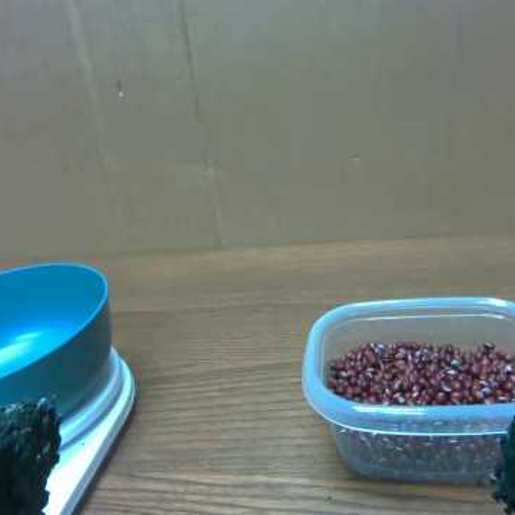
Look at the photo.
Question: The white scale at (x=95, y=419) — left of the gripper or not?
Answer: yes

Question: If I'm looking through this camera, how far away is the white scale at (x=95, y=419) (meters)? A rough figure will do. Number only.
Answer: 0.33

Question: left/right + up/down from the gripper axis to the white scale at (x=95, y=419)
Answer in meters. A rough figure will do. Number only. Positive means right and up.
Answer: [-0.14, -0.17]

